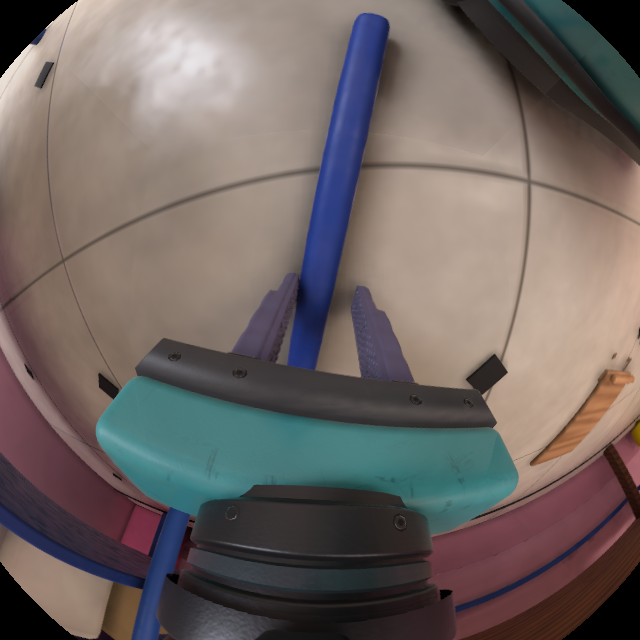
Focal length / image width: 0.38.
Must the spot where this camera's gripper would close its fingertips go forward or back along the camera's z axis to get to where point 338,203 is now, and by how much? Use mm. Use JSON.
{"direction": "back", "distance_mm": 49}

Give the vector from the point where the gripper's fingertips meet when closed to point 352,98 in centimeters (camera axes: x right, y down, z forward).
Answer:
(1.8, -13.2, -8.9)

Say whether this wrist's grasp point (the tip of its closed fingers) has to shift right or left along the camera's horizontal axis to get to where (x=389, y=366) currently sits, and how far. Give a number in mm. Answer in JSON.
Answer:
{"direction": "right", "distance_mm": 27}

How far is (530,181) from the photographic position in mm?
149

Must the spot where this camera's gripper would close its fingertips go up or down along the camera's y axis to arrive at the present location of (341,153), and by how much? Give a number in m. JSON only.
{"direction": "up", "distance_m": 0.092}

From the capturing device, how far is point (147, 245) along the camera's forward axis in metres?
0.20

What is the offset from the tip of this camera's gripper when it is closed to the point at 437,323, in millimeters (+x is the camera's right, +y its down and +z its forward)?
(117, 28, 24)

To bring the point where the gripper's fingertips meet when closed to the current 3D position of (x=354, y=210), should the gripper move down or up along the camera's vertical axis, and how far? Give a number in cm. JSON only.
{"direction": "up", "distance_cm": 6.7}

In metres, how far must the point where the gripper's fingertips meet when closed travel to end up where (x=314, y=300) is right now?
0.02

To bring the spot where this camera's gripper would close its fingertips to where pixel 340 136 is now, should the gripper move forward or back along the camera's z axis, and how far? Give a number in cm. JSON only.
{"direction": "back", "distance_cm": 7.3}

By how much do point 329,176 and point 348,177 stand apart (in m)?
0.01

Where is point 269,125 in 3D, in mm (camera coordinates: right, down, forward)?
(-42, -160, 151)

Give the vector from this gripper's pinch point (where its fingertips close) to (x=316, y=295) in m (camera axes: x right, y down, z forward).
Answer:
(-0.008, 0.004, -0.014)

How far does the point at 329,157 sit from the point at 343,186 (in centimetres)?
2.4

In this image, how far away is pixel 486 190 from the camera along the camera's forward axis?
0.536ft

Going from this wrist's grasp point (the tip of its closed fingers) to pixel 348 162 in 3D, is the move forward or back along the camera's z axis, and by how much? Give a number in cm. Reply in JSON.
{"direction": "back", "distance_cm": 6.3}

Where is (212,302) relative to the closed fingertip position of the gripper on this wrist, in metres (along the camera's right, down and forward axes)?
(-0.115, 0.006, 0.023)

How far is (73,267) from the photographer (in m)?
0.21

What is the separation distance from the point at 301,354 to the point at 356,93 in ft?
0.73

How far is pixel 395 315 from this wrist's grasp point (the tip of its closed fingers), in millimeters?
75
